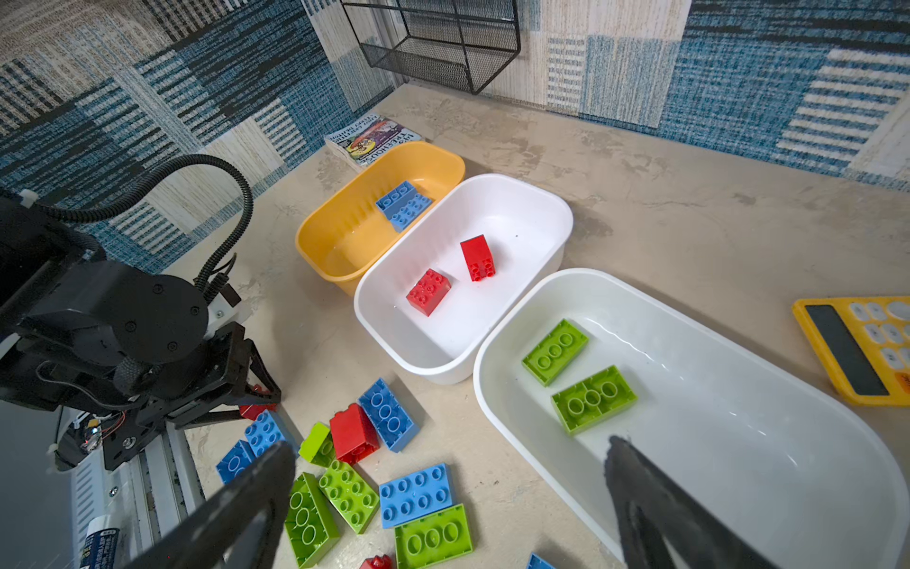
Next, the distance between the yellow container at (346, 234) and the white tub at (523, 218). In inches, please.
11.0 in
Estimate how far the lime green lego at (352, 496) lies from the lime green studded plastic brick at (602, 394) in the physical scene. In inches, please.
9.6 in
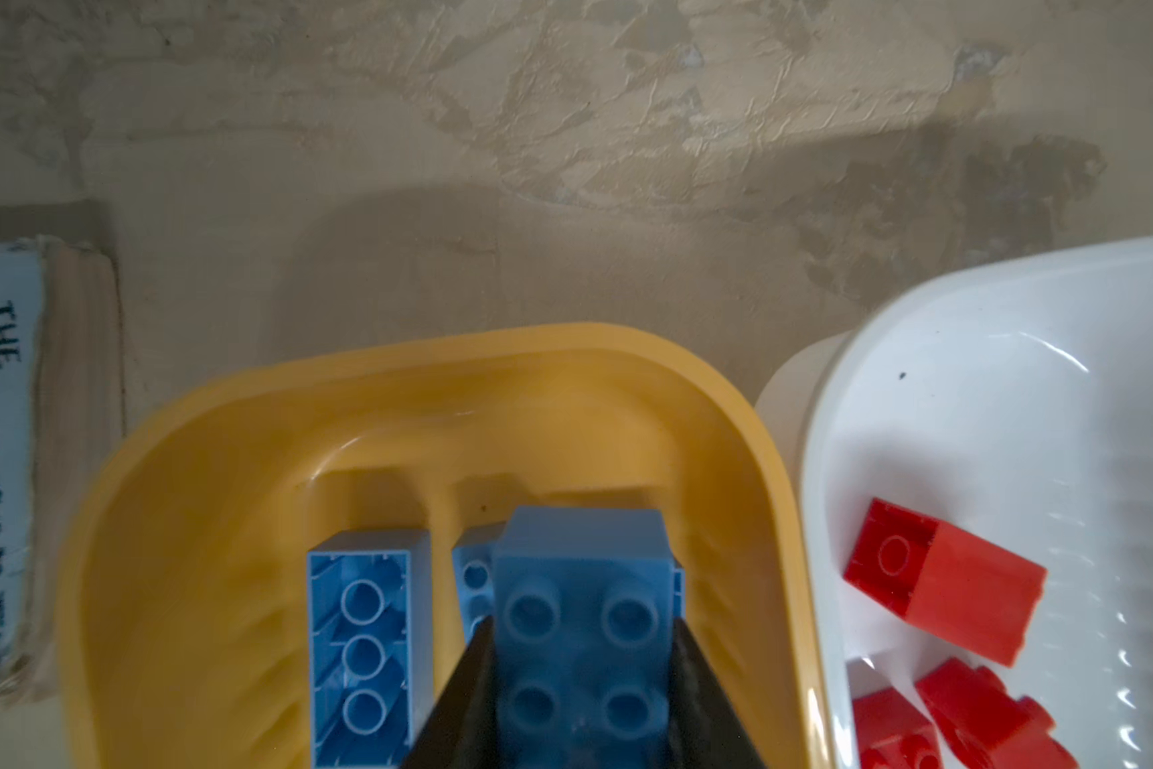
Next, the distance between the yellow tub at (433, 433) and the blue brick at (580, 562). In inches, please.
3.8 in
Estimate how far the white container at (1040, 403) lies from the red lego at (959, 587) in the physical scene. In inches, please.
3.3 in
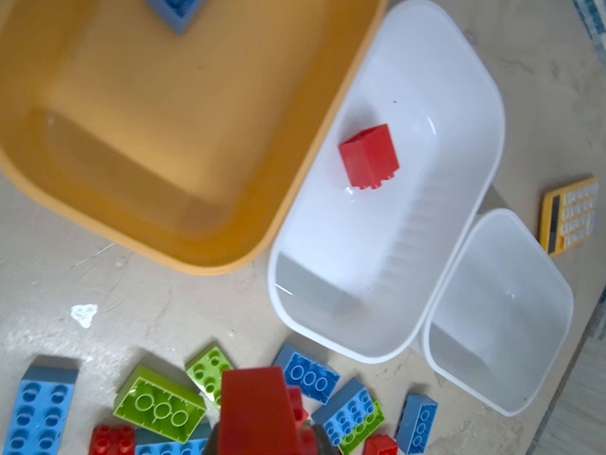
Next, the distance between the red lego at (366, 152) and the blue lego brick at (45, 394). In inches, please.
11.5 in
